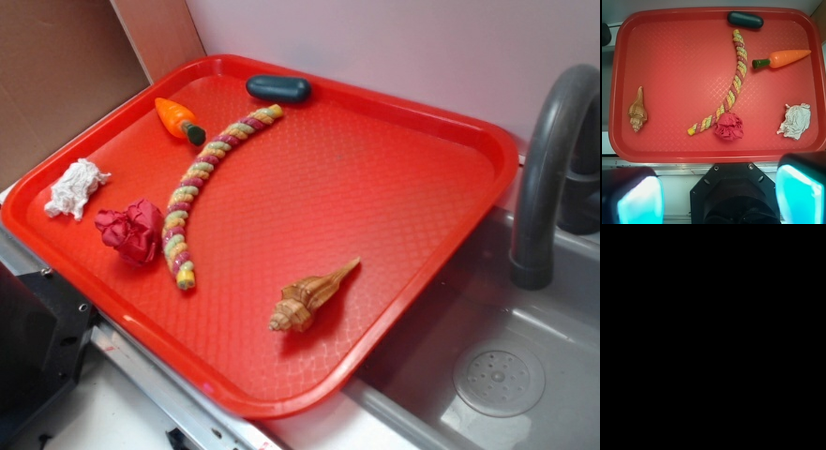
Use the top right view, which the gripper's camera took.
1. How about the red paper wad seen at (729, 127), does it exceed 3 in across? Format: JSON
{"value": false}
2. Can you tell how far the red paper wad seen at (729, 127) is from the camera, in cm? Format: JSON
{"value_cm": 25.6}
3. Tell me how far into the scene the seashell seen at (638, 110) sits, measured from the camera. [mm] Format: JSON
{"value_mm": 273}
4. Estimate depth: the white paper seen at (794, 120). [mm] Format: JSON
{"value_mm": 267}
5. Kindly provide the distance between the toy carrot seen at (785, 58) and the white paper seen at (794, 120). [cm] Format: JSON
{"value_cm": 11.8}
